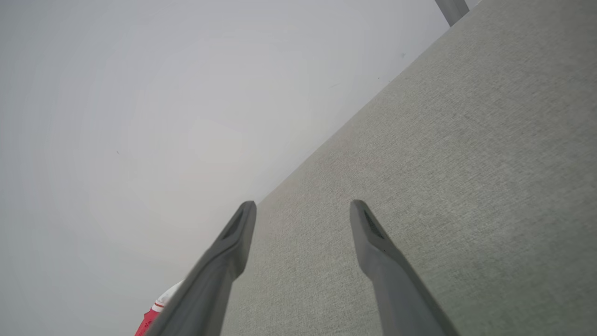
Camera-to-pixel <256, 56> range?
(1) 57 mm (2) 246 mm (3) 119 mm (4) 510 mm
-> 4
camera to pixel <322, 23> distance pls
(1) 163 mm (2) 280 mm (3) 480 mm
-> 3
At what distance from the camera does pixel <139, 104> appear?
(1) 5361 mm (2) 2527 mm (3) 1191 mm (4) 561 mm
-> 4
